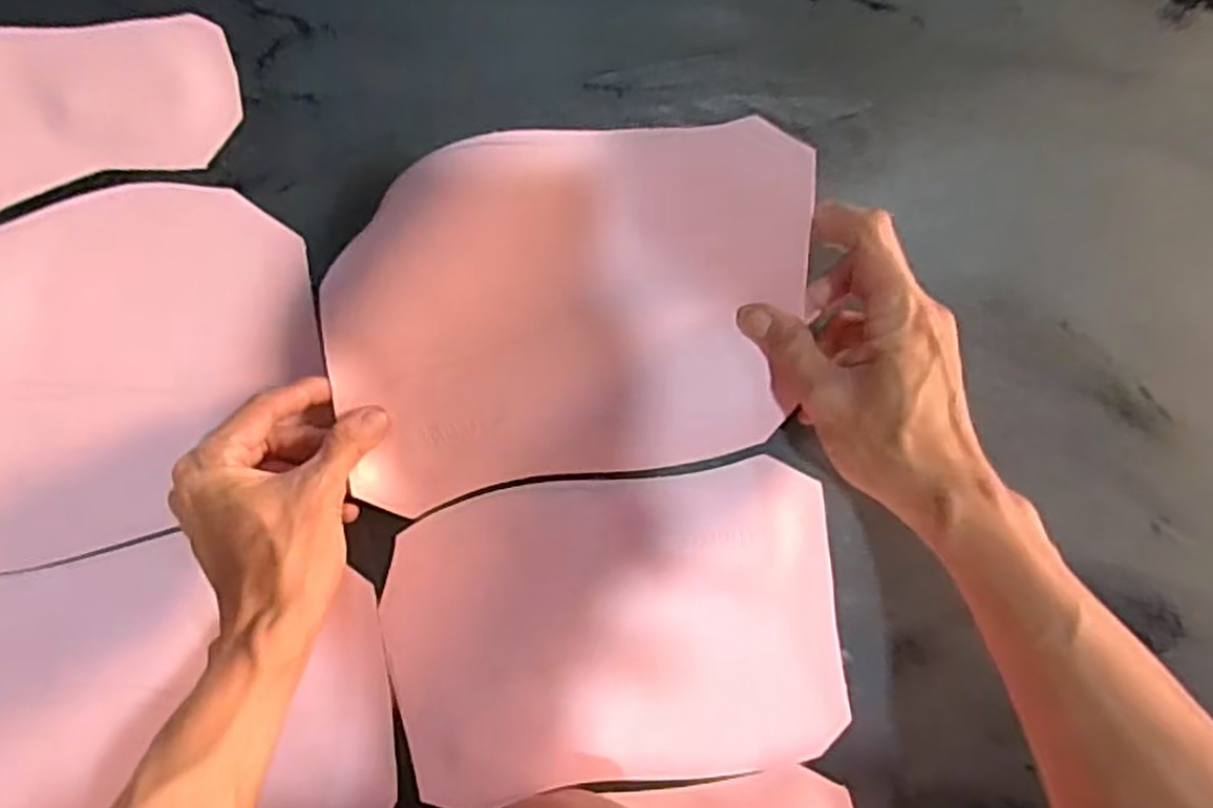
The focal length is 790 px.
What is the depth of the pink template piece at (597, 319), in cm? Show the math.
Edges: (318, 300), (804, 300)
Actual size: about 26.2 cm
Apparent size = 804 - 318 = 486 px
Depth = focal length * actual size / apparent size = 790 * 26.2 / 486 = 42.6 cm
